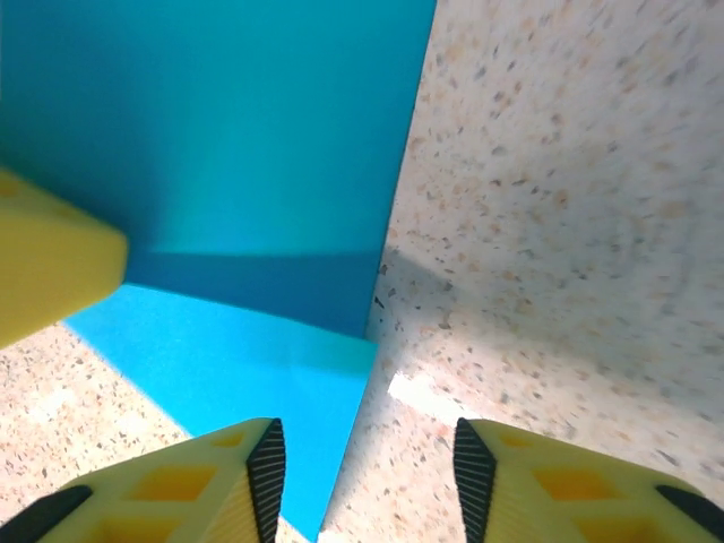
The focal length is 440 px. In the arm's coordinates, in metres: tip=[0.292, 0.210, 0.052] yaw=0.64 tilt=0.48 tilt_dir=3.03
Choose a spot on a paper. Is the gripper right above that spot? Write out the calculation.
Paper: at (244, 378)
Where the gripper would land: (422, 371)
Gap right in the image ~ -0.060 m
Gap up in the image ~ -0.008 m
Image right, in the arm's axes = (cos(yaw), sin(yaw)) = (cos(0.64), sin(0.64)) = (0.802, 0.597)
Image up, in the arm's axes = (-sin(yaw), cos(yaw)) = (-0.597, 0.802)
Move = gap right * image right + gap up * image up = -0.060 * (0.802, 0.597) + (-0.008) * (-0.597, 0.802) = (-0.043, -0.042) m
Goal = tip + move = (0.292, 0.210) + (-0.043, -0.042) = (0.249, 0.168) m
Distance to move = sqrt((-0.043)**2 + (-0.042)**2) = 0.060 m
Lined up (within 0.02 m)? 0.060 >= 0.02, so no
